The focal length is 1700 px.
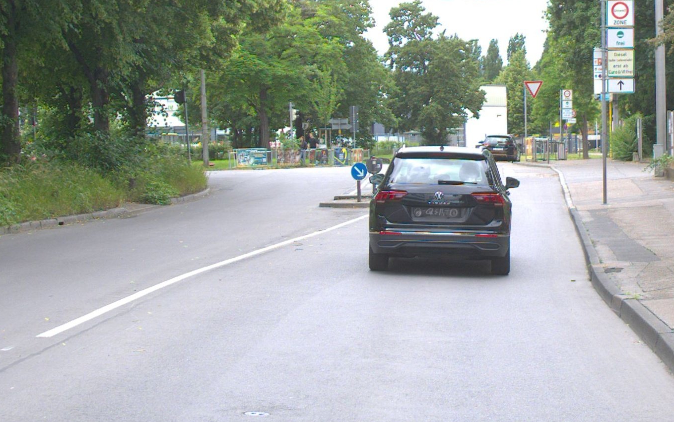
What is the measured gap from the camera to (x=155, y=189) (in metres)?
43.2

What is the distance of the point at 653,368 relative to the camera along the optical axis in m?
12.5

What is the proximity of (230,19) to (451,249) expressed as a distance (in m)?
35.8

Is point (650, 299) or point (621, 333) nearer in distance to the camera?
point (621, 333)

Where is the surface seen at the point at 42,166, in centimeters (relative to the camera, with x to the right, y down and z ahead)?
(-587, -87, 3411)

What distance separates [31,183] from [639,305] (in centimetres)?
1884

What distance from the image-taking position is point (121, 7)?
3832 cm

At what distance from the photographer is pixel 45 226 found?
31602 millimetres

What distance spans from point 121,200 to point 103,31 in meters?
7.77

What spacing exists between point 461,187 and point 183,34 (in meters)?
29.5

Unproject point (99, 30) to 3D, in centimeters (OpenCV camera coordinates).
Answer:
(-612, -460, 4380)

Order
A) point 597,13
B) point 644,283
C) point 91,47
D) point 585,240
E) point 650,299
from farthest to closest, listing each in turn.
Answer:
point 597,13 → point 91,47 → point 585,240 → point 644,283 → point 650,299

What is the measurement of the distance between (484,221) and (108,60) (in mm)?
33538

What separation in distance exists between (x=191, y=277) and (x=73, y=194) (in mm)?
15371

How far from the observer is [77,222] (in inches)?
1327

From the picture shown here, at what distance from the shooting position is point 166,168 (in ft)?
152

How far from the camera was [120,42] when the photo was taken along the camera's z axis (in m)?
44.7

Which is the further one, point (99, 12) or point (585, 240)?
point (99, 12)

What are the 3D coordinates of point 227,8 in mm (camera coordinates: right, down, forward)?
(-3311, -6037, 51110)

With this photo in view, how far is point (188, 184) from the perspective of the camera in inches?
1781

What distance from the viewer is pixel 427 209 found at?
67.7 feet

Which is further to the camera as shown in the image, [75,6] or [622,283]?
[75,6]

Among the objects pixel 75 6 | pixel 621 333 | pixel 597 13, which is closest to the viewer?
pixel 621 333
